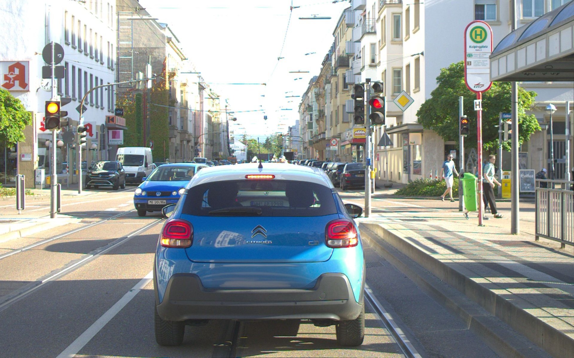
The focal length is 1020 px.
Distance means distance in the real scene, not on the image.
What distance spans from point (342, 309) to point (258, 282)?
2.18 feet

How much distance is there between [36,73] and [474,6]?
22.6m

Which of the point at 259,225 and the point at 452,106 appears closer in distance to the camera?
the point at 259,225

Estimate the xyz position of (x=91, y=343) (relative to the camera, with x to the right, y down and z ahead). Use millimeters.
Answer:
(-1590, 1378, 8420)

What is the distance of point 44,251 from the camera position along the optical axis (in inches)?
691

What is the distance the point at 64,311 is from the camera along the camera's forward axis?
34.1 feet

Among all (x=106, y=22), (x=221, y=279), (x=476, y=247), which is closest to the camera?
(x=221, y=279)

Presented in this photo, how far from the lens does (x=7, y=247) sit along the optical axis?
17813mm

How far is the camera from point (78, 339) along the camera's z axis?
870 cm

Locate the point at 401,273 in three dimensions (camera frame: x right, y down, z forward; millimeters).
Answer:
(1563, 1304, 13731)

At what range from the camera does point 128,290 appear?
1189 cm

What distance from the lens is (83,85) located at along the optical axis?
63621mm

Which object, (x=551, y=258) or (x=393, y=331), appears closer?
(x=393, y=331)

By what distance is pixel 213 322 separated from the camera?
25.1ft

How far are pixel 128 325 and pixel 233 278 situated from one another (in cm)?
210

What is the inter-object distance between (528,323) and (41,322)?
4.51 meters

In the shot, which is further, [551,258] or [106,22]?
[106,22]

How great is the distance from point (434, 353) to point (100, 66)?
6297 centimetres

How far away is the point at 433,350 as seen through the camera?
841 cm

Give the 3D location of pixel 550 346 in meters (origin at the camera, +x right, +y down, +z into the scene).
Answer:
(1.90, 1.22, 7.33)

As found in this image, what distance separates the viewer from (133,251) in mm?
17163

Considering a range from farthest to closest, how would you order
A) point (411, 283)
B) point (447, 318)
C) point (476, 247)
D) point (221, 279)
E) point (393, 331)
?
point (476, 247)
point (411, 283)
point (447, 318)
point (393, 331)
point (221, 279)

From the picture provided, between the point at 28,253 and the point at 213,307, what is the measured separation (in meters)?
9.95
